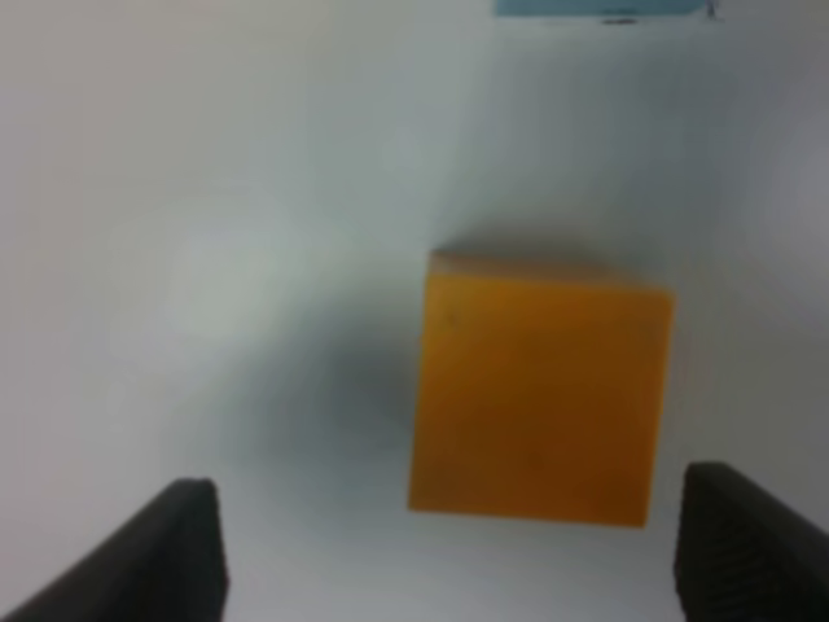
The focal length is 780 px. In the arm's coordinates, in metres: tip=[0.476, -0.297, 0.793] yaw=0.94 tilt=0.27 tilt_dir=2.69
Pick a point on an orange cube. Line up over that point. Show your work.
Orange cube: at (538, 395)
Spot straight below the gripper: (442, 490)
Offset right in the picture ≈ 0.015 m
Offset up in the picture ≈ 0.016 m
Picture right, in the arm's axes = (cos(yaw), sin(yaw)) = (cos(0.94), sin(0.94)) = (0.590, 0.808)
Picture up, in the arm's axes = (-sin(yaw), cos(yaw)) = (-0.808, 0.590)
Move = offset right · picture right + offset up · picture up = 0.015 · (0.590, 0.808) + 0.016 · (-0.808, 0.590) = (-0.004, 0.022) m
New position = tip + move = (0.476, -0.297) + (-0.004, 0.022) = (0.472, -0.275) m
Distance to move = √((-0.004)² + 0.022²) = 0.022 m
Lined up before the move (within 0.02 m)? 0.022 ≥ 0.02, so no
